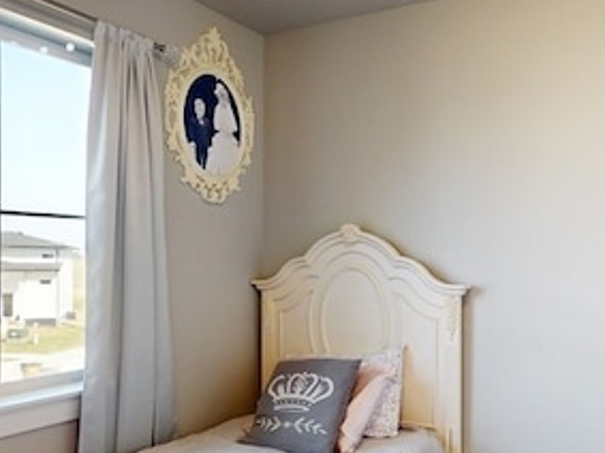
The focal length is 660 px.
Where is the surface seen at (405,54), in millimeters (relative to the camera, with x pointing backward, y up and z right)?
(-3034, 769, 458)

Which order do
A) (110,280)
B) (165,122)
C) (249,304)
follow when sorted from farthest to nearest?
(249,304)
(165,122)
(110,280)

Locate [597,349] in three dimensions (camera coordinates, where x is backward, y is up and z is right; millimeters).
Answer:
(-2584, -483, 1145)

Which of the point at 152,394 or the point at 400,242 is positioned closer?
the point at 152,394

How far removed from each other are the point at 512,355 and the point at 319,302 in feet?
2.88

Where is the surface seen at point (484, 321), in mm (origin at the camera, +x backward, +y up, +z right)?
(-2801, -407, 766)

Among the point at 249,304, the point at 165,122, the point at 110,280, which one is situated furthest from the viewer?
the point at 249,304

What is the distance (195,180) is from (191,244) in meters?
0.28

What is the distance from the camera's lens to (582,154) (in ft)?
8.70

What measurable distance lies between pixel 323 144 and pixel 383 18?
2.07ft

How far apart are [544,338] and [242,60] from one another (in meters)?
1.88

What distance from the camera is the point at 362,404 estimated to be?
257 cm

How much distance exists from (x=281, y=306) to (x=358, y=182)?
2.30ft

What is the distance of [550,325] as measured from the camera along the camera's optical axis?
267 cm

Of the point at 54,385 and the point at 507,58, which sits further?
the point at 507,58

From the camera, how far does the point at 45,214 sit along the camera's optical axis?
7.74ft

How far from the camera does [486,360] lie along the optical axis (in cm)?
278

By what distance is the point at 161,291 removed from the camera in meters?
2.50

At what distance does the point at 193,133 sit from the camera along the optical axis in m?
2.89

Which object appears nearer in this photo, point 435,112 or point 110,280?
point 110,280

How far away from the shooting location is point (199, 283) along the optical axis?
2.91m

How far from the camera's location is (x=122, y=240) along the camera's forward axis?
2.38 meters

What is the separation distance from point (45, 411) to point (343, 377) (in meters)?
1.11
